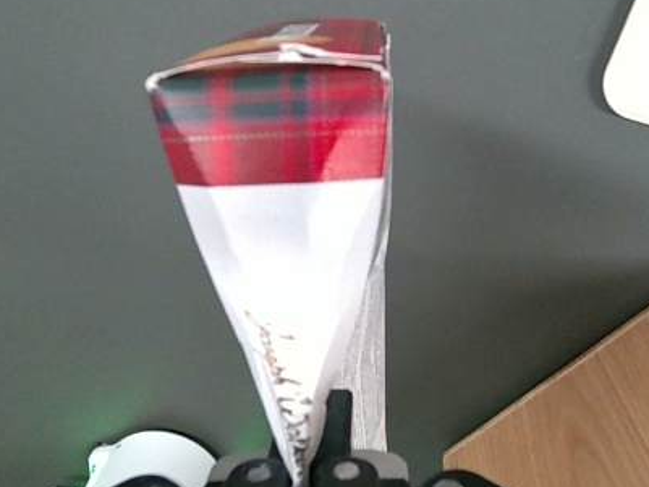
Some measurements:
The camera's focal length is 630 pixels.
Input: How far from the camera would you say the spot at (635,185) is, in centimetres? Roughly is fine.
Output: 56 centimetres, roughly.
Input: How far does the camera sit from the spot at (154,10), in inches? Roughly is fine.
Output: The camera is 22 inches from the spot at (154,10).
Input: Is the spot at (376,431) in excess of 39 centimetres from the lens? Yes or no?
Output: No
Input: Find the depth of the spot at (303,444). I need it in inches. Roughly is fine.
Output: Approximately 5 inches.
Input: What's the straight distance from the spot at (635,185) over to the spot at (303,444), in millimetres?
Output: It comes to 526 millimetres.
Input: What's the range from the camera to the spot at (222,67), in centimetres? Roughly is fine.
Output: About 11 centimetres.
